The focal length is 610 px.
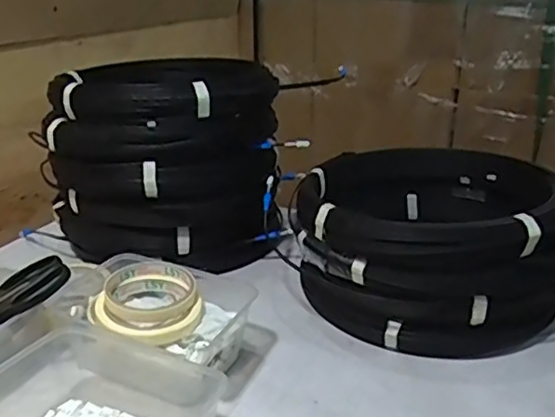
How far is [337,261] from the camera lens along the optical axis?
1.966ft

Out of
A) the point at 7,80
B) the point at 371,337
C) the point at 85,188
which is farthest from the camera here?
the point at 7,80

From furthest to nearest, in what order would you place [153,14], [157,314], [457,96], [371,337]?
[153,14], [457,96], [371,337], [157,314]

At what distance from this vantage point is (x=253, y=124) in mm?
708

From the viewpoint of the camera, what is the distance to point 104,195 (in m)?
0.690

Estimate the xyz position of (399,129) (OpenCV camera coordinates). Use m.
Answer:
(0.279, -0.179, 1.397)

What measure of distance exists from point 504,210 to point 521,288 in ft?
0.709

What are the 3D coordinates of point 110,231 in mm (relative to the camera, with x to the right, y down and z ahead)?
(-194, 27, 716)

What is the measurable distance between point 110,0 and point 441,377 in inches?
50.35

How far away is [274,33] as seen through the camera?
1.441 m

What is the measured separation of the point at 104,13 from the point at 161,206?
102.5cm

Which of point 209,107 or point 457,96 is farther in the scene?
point 457,96

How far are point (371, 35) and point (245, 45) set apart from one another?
12.66 inches

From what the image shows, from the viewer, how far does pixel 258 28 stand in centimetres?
145.9

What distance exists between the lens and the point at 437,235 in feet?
1.776

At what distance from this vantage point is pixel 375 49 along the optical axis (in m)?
1.340

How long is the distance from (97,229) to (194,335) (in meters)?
0.232

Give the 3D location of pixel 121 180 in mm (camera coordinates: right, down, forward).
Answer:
(-169, -31, 668)

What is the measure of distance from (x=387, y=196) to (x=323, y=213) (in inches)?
9.44

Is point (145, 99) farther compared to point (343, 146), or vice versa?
point (343, 146)

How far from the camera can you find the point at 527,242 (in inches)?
21.03

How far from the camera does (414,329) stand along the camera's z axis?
59.1 centimetres

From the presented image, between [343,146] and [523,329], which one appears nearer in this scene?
[523,329]
